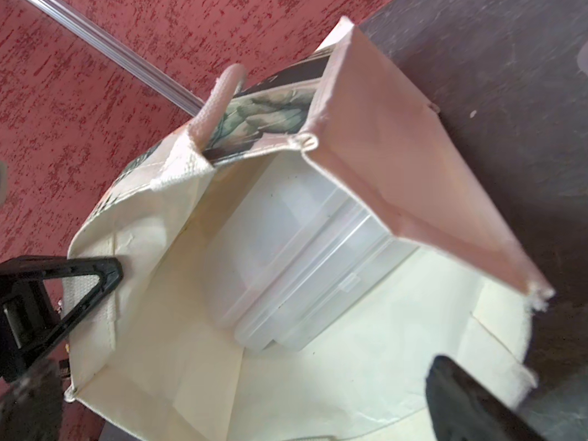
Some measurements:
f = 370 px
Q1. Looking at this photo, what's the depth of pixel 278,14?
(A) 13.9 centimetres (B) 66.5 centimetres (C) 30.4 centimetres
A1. B

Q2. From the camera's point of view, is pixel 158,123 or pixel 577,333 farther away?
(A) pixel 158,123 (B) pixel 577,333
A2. A

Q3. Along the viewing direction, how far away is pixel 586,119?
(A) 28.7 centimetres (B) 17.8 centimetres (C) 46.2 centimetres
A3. A

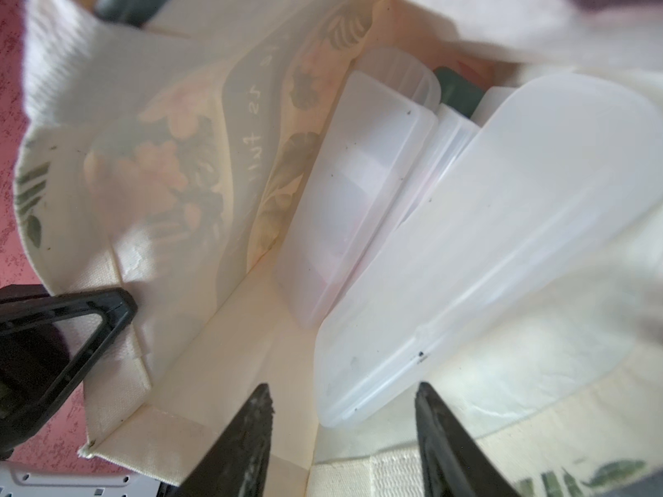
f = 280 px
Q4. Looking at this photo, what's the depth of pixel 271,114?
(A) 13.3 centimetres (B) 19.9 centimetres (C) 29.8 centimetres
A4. B

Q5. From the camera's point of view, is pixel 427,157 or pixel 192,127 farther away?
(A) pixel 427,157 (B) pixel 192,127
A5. A

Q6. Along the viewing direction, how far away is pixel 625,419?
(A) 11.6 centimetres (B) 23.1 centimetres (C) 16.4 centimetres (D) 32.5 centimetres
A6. A

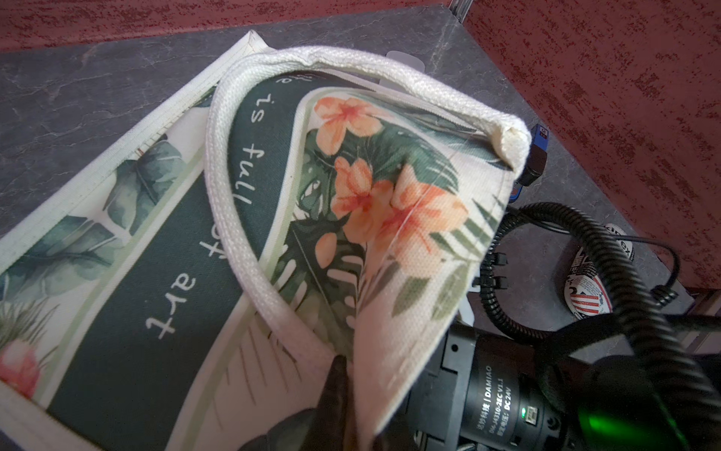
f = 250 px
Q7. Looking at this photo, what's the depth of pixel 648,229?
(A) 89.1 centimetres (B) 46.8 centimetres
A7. B

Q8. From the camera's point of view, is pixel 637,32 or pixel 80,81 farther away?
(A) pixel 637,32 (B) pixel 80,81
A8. A

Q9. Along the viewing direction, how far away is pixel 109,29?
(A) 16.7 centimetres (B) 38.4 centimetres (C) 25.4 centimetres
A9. B

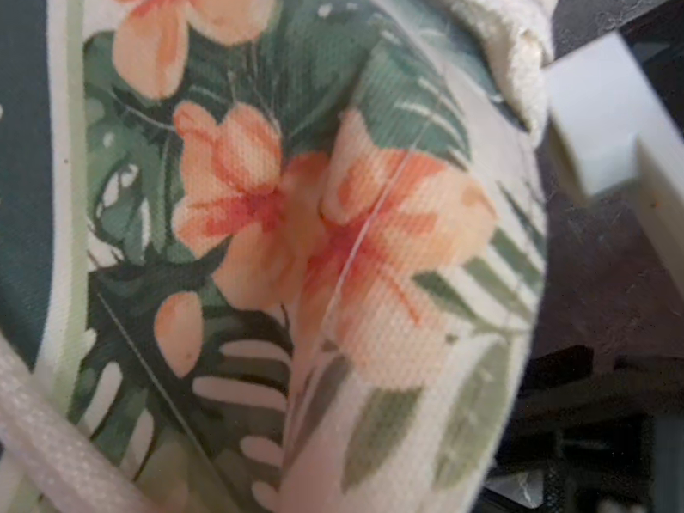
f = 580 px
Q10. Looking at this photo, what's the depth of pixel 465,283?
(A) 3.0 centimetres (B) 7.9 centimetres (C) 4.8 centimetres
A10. B

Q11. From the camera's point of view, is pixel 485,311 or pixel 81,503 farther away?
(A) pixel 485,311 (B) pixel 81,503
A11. B

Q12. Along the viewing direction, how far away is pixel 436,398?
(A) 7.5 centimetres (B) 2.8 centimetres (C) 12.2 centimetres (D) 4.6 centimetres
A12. A

